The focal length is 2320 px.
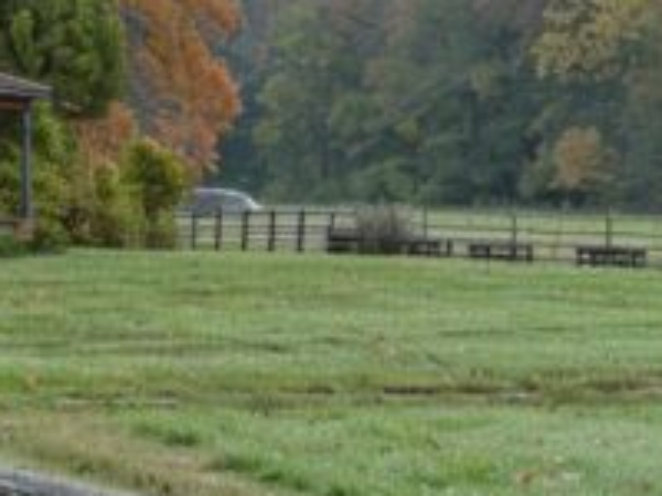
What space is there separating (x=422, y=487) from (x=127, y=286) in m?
17.5

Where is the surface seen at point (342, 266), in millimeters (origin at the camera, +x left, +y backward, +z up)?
(-166, -35624, -276)

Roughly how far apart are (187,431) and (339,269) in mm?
19269

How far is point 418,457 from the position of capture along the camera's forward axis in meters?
14.2

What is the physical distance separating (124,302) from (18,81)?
496 inches

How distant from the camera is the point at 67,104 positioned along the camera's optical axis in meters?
44.0

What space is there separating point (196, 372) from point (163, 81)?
3178 centimetres

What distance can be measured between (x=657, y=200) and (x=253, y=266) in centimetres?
4352

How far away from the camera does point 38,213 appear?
3997 centimetres

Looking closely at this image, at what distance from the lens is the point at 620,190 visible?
256 ft

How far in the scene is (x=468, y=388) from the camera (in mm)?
19422

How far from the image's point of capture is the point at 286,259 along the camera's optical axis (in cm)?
3719

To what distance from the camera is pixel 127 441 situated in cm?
1530

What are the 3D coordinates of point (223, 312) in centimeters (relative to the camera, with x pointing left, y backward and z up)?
(121, -2605, -72)

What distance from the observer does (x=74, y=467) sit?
14118mm

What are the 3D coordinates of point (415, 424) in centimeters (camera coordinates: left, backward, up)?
(-58, -1625, -123)

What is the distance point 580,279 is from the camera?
3418cm

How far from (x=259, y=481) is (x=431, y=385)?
6043 millimetres

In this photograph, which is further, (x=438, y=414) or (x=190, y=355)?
(x=190, y=355)
